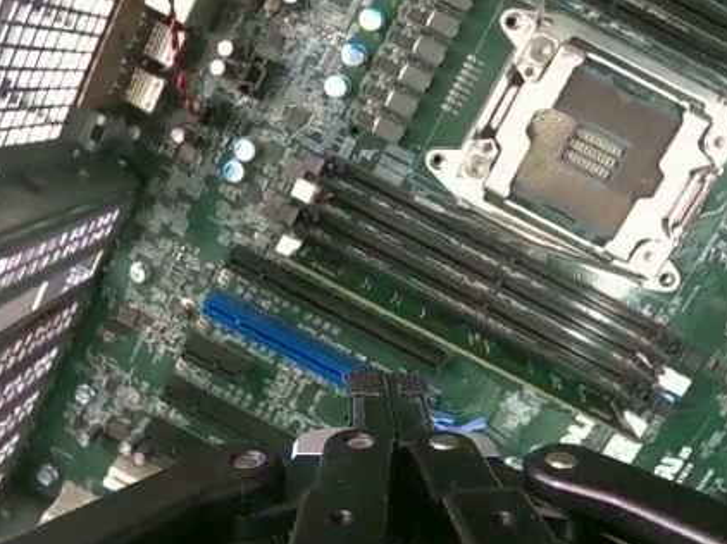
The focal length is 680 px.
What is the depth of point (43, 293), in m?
0.23
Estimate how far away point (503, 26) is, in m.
0.24
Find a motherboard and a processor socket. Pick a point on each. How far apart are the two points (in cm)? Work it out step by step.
Motherboard: pixel (595, 195), depth ≈ 24.7 cm
Processor socket: pixel (595, 152), depth ≈ 24.6 cm
Difference in the image plane ≈ 1.6 cm
Depth difference = 24.7 - 24.6 = 0.1 cm
Total distance = sqrt(difference in the image plane^2 + depth difference^2) = sqrt(1.6^2 + 0.1^2) = 1.6 cm
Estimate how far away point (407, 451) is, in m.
0.11
